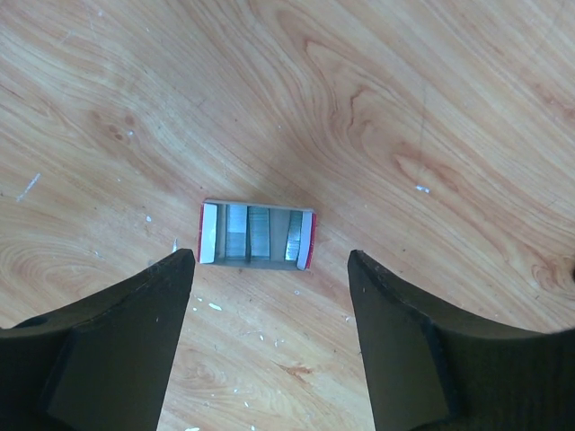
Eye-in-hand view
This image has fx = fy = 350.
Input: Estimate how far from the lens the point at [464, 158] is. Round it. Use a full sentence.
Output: The distance from the camera to the point at [464, 158] is 21 centimetres.
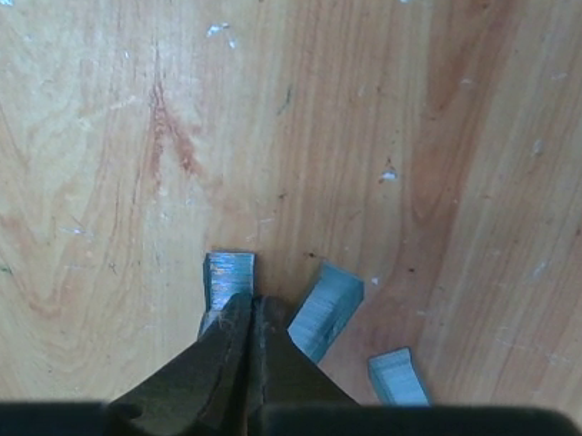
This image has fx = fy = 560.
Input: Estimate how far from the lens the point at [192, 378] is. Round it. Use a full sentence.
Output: The distance from the camera to the point at [192, 378] is 9 centimetres.
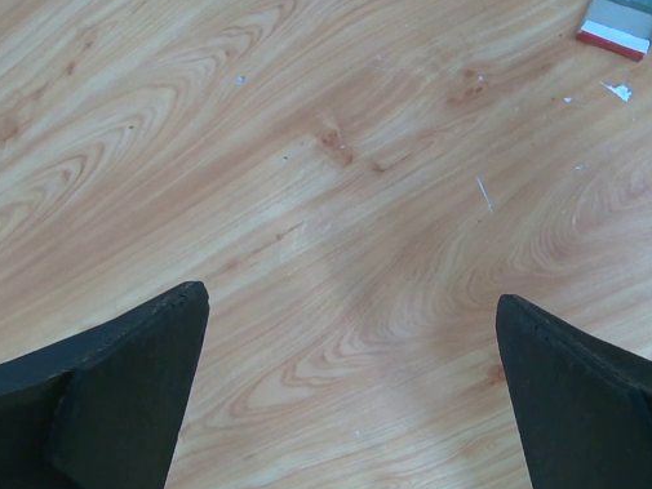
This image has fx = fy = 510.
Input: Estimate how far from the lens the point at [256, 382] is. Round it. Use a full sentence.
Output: The distance from the camera to the point at [256, 382] is 33 centimetres.
